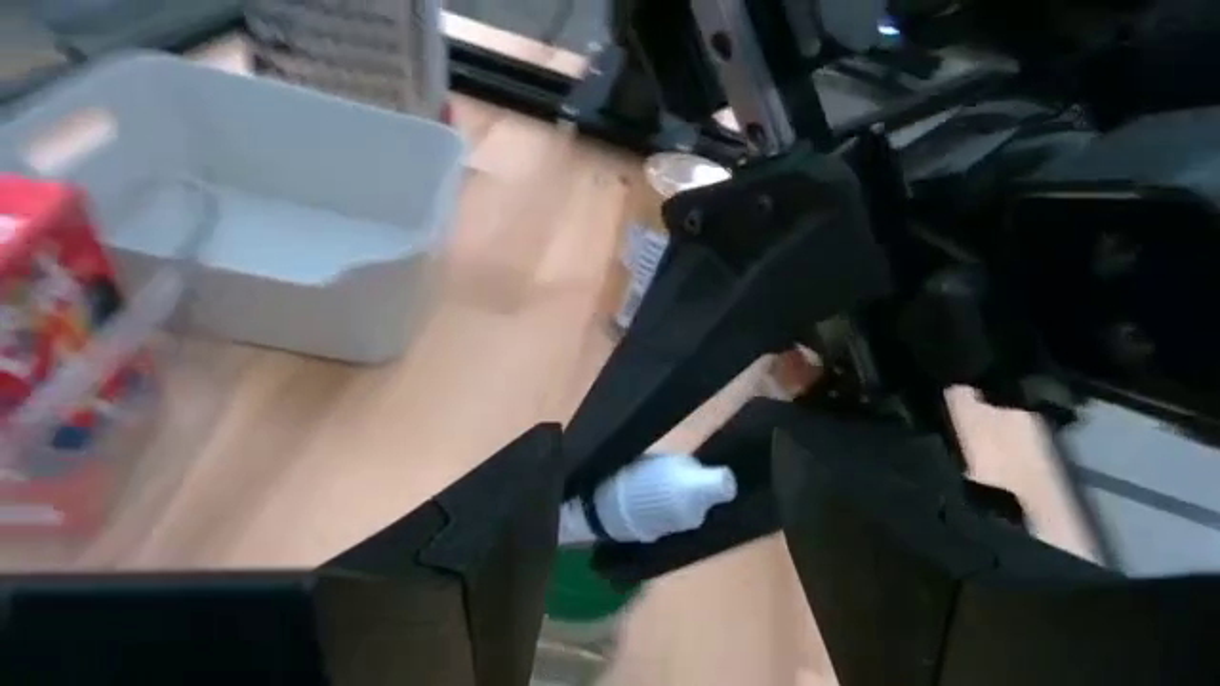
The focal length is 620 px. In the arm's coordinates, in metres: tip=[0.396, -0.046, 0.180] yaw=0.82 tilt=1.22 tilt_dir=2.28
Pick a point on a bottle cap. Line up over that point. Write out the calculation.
Bottle cap: at (666, 494)
Going straight down, the gripper lands at: (648, 500)
Gap right in the image ≈ 0.003 m
Gap up in the image ≈ 0.001 m
Image right, in the arm's axes = (cos(yaw), sin(yaw)) = (cos(0.82), sin(0.82)) = (0.682, 0.731)
Image up, in the arm's axes = (-sin(yaw), cos(yaw)) = (-0.731, 0.682)
Move = gap right × image right + gap up × image up = 0.003 × (0.682, 0.731) + 0.001 × (-0.731, 0.682) = (0.001, 0.003) m
Target = tip + move = (0.396, -0.046) + (0.001, 0.003) = (0.397, -0.043) m
Distance to move = √(0.001² + 0.003²) = 0.003 m
Lined up to begin with (within 0.02 m)? 0.003 < 0.02, so yes
